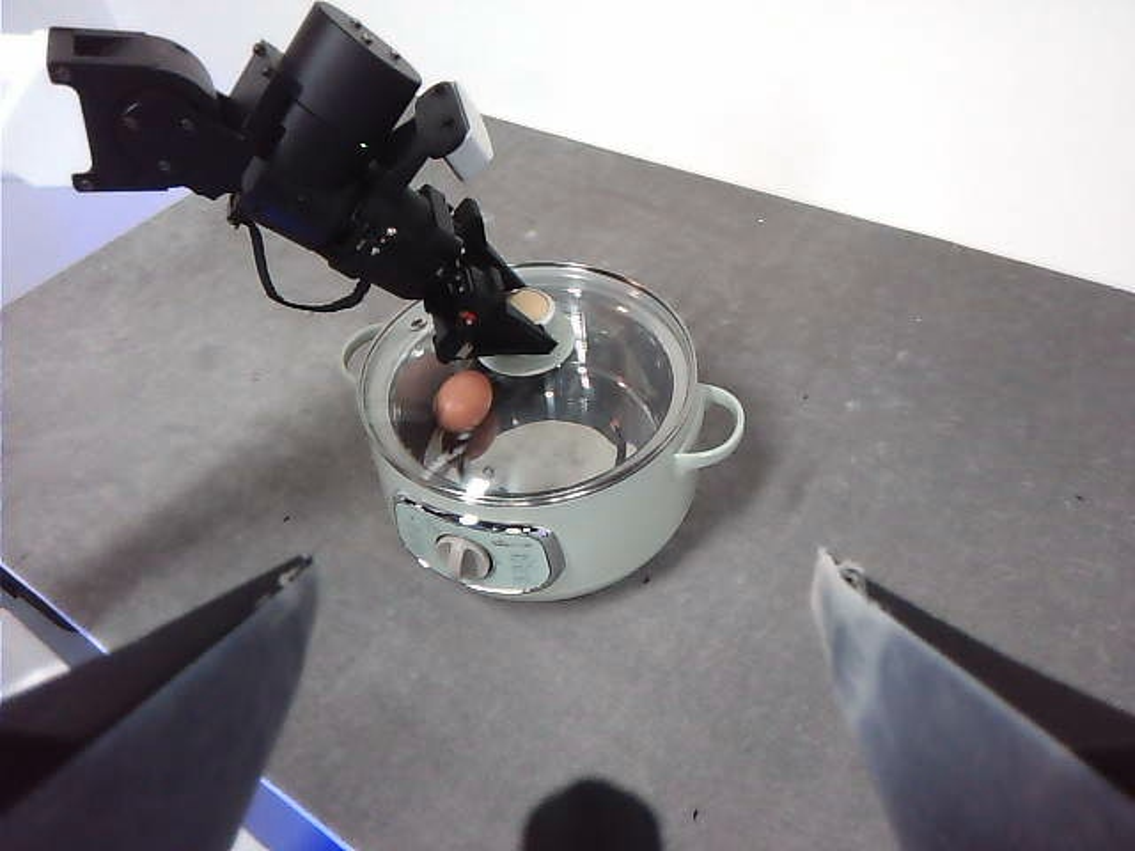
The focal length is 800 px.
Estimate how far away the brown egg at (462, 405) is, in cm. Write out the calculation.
True span ≈ 4.7 cm
Edges: (462, 371), (462, 431)
Apparent span = 431 − 371 = 60 px
Depth = focal length × true span / apparent span = 800 × 4.7 / 60 = 62.7 cm
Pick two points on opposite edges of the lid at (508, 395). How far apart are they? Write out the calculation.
True span ≈ 23.1 cm
Edges: (379, 443), (685, 331)
Apparent span = √((685 − 379)² + (443 − 331)²) = 326 px
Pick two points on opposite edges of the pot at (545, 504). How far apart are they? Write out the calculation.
True span ≈ 22.8 cm
Edges: (384, 491), (695, 377)
Apparent span = √((695 − 384)² + (491 − 377)²) = 331 px
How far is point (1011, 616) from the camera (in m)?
0.56
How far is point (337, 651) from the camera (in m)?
0.57
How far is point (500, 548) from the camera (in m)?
0.51
